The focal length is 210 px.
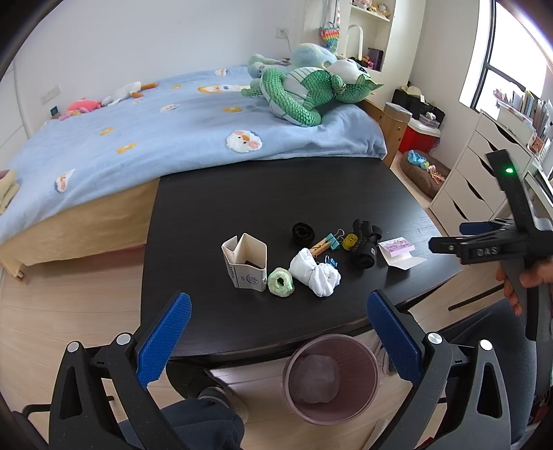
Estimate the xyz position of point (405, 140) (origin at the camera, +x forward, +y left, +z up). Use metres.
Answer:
(1.323, -0.980, 0.733)

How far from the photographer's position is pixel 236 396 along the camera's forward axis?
0.466 metres

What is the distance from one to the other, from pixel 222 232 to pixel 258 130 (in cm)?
29.2

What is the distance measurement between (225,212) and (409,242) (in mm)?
341

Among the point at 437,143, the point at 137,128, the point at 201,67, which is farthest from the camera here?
the point at 437,143

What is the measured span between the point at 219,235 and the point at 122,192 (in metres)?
0.318

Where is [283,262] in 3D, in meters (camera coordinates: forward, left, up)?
(0.316, -0.006, -0.042)

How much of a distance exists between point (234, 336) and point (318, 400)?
0.421 m

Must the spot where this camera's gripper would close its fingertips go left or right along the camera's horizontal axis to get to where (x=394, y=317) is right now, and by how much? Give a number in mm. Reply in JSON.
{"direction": "right", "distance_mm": 52}

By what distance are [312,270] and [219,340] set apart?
0.494 ft

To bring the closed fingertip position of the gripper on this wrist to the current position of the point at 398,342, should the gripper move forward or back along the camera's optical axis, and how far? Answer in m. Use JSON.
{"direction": "back", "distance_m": 0.059}

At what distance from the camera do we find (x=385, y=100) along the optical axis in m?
1.353

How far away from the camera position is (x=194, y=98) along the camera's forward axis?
0.739 m

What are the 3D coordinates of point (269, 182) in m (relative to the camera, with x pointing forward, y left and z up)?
(0.429, 0.020, 0.106)

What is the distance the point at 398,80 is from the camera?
1195 millimetres

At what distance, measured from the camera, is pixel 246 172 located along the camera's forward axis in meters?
0.447

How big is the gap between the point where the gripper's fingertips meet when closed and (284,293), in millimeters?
141

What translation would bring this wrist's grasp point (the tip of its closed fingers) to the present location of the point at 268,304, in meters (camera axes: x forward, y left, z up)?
(0.142, 0.014, -0.058)

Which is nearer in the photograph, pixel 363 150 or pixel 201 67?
pixel 363 150

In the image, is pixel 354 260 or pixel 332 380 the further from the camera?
pixel 332 380

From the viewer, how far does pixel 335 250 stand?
0.335 meters

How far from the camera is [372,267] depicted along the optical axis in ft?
1.051

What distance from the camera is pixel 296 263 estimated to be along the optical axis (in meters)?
0.279

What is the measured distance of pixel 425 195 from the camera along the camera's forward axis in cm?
110.3

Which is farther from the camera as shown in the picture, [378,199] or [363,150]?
[363,150]

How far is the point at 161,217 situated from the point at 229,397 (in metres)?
0.461

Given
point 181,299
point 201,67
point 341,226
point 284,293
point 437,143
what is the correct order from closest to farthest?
point 181,299
point 284,293
point 341,226
point 201,67
point 437,143
